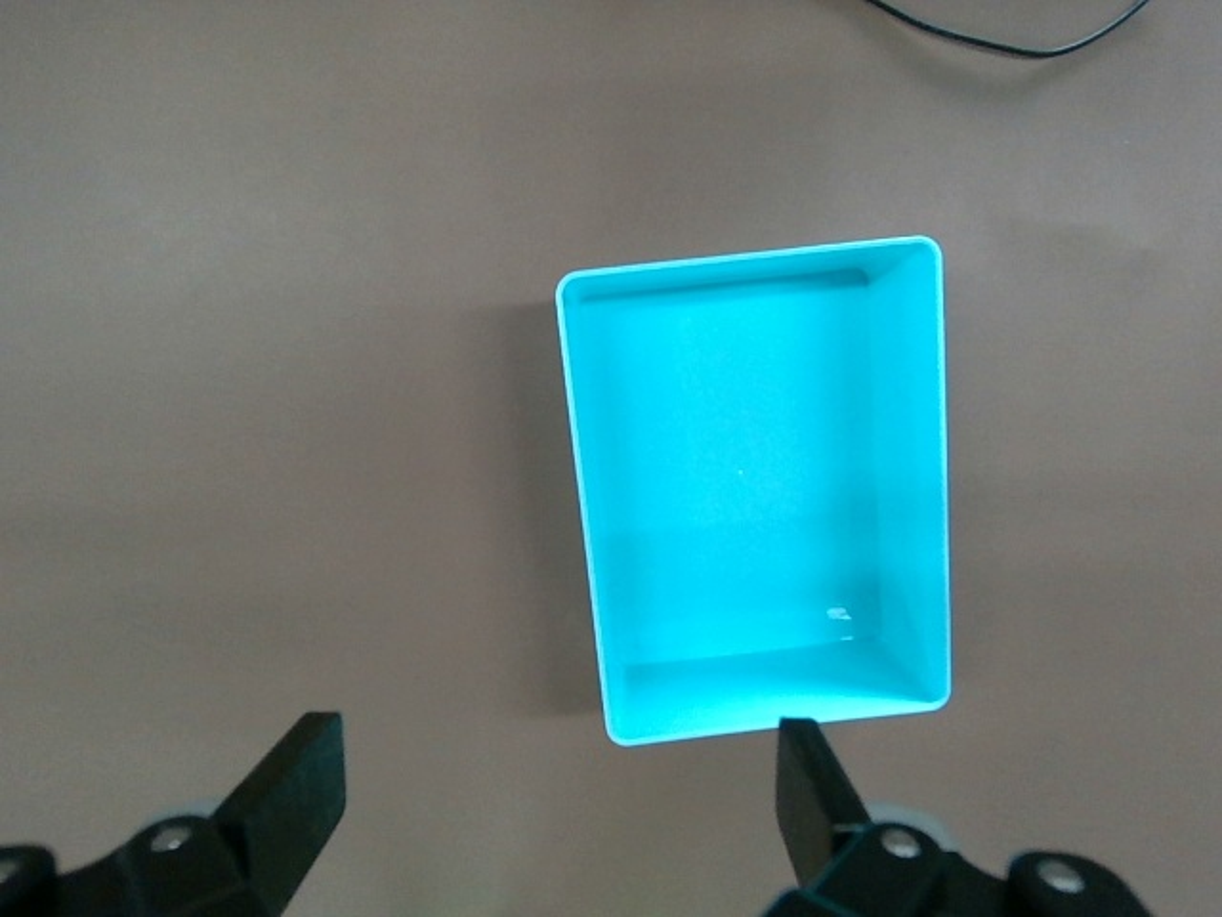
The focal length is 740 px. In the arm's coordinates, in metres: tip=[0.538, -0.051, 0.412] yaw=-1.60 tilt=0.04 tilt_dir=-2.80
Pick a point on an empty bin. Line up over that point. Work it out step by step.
Empty bin: pixel (755, 495)
Going straight down, the gripper lands at: (588, 455)
Offset right in the picture ≈ 0.132 m
Offset up in the picture ≈ -0.034 m
Picture right, in the arm's axes = (cos(yaw), sin(yaw)) = (cos(-1.60), sin(-1.60)) = (-0.029, -1.000)
Picture up, in the arm's axes = (-sin(yaw), cos(yaw)) = (1.000, -0.029)
Move = offset right × picture right + offset up × picture up = 0.132 × (-0.029, -1.000) + (-0.034) × (1.000, -0.029) = (-0.038, -0.131) m
Goal = tip + move = (0.538, -0.051) + (-0.038, -0.131) = (0.500, -0.182) m
Distance to move = √((-0.038)² + (-0.131)²) = 0.136 m
Lined up already (within 0.02 m)? 0.136 ≥ 0.02, so no
